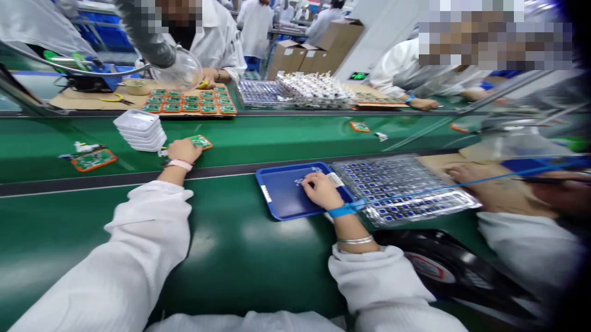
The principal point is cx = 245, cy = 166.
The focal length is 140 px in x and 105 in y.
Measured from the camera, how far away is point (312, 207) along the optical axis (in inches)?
13.46

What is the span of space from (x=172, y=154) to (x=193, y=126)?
0.46m

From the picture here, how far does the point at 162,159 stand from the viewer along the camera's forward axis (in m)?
0.41

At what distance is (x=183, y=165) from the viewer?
317mm

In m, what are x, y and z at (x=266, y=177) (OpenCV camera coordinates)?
(0.054, 0.039, 0.370)

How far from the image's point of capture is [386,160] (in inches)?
18.39

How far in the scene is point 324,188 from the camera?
1.055ft

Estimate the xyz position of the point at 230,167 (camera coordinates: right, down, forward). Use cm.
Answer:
(-4.0, 0.5, 39.8)

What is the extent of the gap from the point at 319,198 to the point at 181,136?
73.7 centimetres

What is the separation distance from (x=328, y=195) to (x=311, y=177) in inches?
3.00

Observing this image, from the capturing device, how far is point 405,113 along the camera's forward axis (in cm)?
84.4

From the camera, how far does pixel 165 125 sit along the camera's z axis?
27.93 inches

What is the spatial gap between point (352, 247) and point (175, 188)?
36.5cm

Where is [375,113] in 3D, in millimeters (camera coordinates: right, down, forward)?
(734, -391, 808)

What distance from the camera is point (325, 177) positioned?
34.8 cm

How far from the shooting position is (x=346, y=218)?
0.913 ft
